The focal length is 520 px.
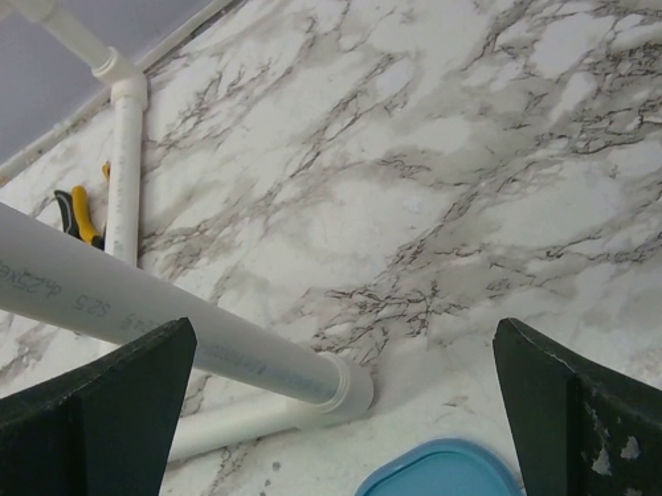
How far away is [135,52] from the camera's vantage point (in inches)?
22.64

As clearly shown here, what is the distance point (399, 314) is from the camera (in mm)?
328

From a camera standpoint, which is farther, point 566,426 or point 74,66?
point 74,66

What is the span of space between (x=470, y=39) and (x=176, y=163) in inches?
10.88

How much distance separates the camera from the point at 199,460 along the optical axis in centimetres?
35.6

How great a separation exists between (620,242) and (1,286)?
0.29m

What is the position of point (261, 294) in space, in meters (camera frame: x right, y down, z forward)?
(-0.051, 0.034, 0.385)

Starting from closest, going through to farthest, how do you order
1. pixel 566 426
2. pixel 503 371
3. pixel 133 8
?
pixel 566 426 < pixel 503 371 < pixel 133 8

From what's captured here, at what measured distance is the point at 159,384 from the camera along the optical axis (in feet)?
0.42

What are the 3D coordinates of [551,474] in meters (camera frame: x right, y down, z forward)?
(0.045, 0.046, 0.101)

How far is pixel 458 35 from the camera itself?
1.286 ft

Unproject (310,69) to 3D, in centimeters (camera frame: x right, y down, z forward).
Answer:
(-1.7, -15.4, 45.3)

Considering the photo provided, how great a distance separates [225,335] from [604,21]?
32.3cm

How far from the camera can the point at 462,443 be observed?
27.6cm

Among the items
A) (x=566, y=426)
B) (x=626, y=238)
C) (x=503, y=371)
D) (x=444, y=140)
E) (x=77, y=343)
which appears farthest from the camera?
(x=77, y=343)

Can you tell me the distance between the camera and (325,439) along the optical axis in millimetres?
320

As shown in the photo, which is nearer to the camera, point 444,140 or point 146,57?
point 444,140

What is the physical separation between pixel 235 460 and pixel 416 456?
129 millimetres

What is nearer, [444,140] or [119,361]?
[119,361]

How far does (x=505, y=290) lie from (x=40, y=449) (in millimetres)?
267

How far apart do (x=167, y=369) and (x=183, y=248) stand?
319mm

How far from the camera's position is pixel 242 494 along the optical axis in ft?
1.09

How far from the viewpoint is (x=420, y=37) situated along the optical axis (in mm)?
408
